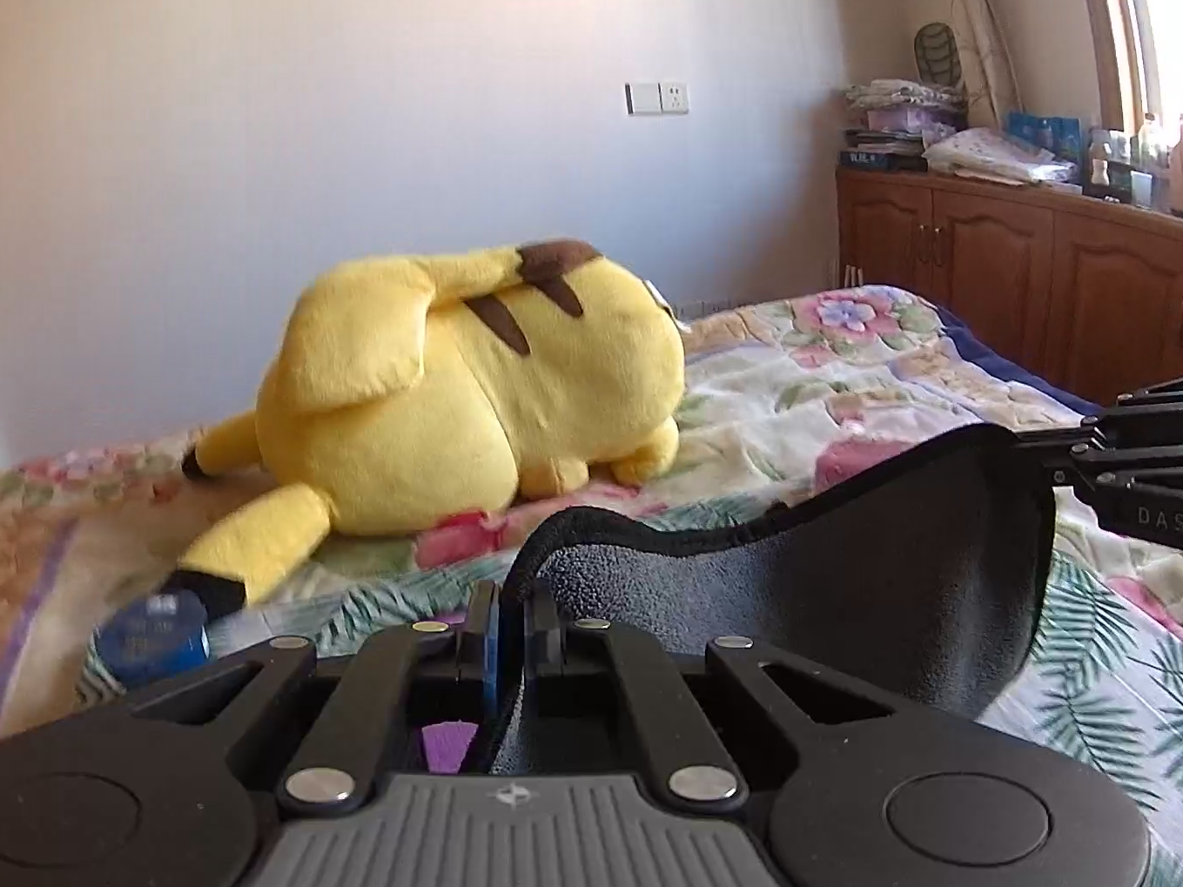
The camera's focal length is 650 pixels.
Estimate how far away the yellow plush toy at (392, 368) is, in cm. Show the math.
Physical span: about 21.3 cm
Edges: (359, 261), (440, 519)
Span in the image = sqrt((440 - 359)^2 + (519 - 261)^2) = 270 px
Distance from the camera = focal length * physical span / span in the image = 650 * 21.3 / 270 = 51.3 cm
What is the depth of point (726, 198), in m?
1.531
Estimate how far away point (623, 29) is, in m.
1.310
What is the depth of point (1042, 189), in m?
0.930
